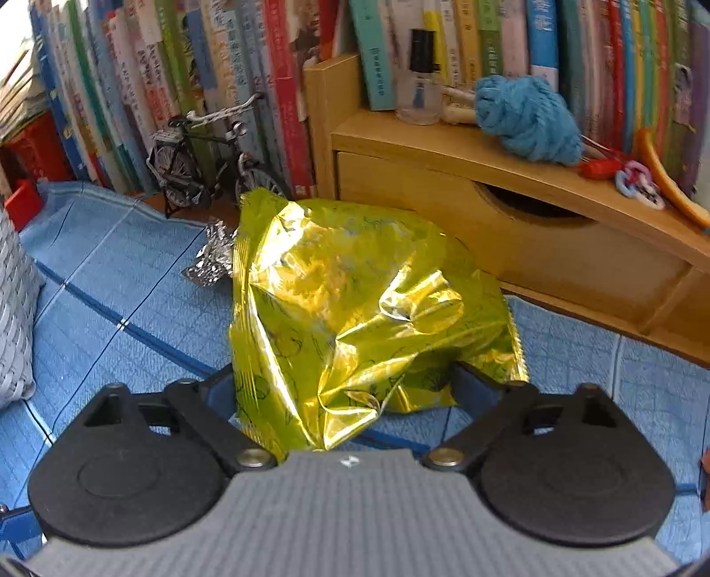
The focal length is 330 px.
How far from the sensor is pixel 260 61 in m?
0.180

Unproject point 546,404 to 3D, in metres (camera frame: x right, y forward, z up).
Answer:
(0.051, 0.071, -0.032)

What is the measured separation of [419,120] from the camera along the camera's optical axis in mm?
182

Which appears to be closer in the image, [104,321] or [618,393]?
[618,393]

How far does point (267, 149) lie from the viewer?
0.213 metres

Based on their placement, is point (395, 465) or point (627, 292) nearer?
point (395, 465)

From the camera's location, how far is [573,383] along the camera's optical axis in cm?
15.4

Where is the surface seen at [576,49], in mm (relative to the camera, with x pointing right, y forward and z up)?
(138, 128, 143)

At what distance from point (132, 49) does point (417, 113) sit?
0.843 feet

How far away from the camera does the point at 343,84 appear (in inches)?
6.81

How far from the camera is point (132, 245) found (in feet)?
0.826

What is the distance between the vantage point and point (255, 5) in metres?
0.149

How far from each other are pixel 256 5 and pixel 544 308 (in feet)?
0.884

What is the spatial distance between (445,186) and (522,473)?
0.156 m

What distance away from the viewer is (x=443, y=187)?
174 mm

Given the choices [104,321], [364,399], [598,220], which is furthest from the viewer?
[104,321]

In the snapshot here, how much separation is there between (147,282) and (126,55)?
214 millimetres

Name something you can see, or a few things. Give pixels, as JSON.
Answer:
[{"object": "crinkly gold foil bag", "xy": [355, 306]}]
